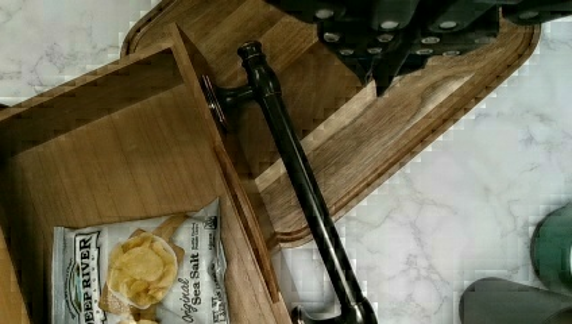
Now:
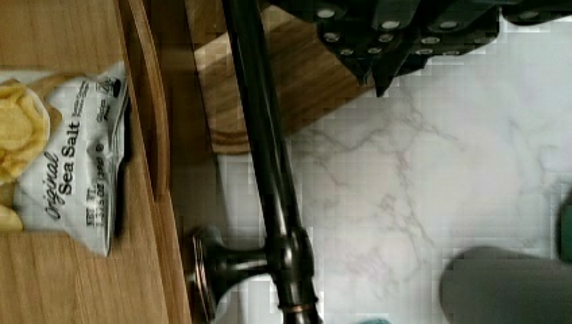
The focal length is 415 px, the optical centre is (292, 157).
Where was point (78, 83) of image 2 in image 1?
[190, 224]
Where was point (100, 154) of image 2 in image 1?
[213, 270]
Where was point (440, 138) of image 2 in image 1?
[438, 207]
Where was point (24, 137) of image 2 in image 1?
[159, 269]
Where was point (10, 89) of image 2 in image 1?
[141, 238]
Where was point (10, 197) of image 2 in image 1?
[153, 314]
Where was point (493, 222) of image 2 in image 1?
[487, 260]
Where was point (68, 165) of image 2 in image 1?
[195, 284]
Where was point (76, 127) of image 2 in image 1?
[196, 257]
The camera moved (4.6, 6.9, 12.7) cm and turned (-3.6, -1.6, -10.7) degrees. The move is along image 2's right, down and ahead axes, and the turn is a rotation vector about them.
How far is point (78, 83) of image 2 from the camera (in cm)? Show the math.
In image 1: (190, 224)
Lens distortion: small
With the camera's turn undone = (190, 224) rotated by (3.6, 1.6, 10.7) degrees = (195, 179)
Parallax in x = 195 - 78 = 117 px
Pixels from centre = 195 - 292 = -97 px
Depth = (focal length · move right - pixels from centre · move ahead) / parallax = (415 · 4.6 - (-97) · 12.7) / 117 = (1909 - (-1231.9)) / 117 = 3140.9 / 117 = 26.8 cm
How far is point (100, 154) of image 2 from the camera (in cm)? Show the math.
In image 1: (213, 270)
Lens distortion: small
With the camera's turn undone = (213, 270) rotated by (3.6, 1.6, 10.7) degrees = (209, 227)
Parallax in x = 209 - 100 = 109 px
Pixels from centre = 209 - 292 = -83 px
Depth = (focal length · move right - pixels from centre · move ahead) / parallax = (415 · 4.6 - (-83) · 12.7) / 109 = (1909 - (-1054.1)) / 109 = 2963.1 / 109 = 27.2 cm
